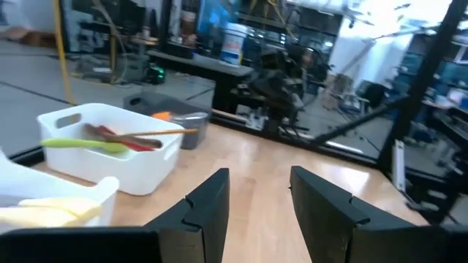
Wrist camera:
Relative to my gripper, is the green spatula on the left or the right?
left

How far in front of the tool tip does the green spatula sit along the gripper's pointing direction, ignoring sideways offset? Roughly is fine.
about 210 mm

